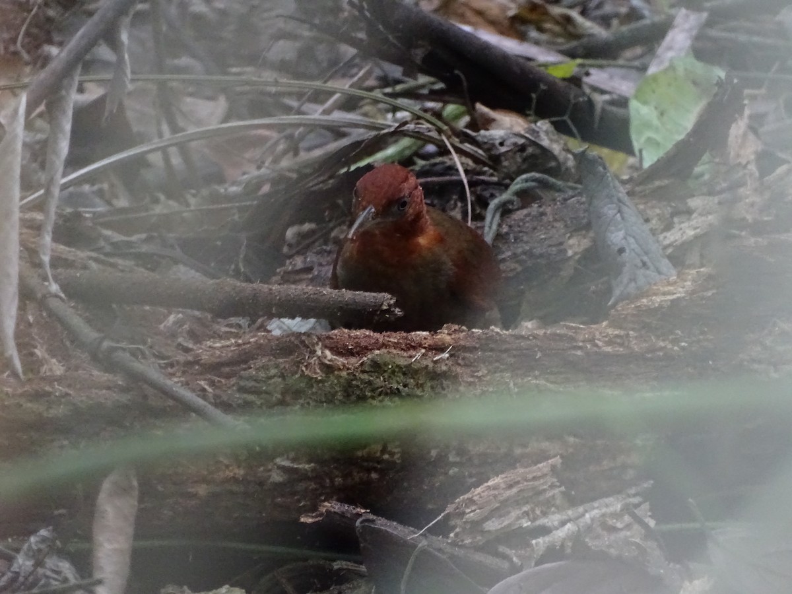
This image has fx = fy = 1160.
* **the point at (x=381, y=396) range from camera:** 0.446 meters.
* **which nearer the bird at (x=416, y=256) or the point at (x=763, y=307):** The point at (x=763, y=307).
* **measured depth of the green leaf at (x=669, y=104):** 0.701 meters.
